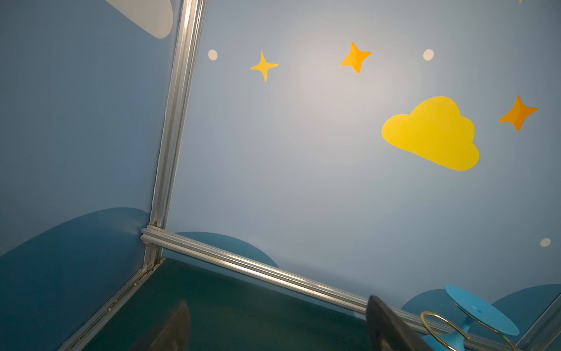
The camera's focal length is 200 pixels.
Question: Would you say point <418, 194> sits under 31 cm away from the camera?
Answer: No

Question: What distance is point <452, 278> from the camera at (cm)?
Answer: 58.2 cm

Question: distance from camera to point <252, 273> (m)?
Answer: 0.532 m

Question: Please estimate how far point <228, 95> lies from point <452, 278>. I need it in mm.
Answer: 784 mm

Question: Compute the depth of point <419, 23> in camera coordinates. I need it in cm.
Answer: 40.7 cm

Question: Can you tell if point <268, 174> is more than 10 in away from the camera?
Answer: Yes

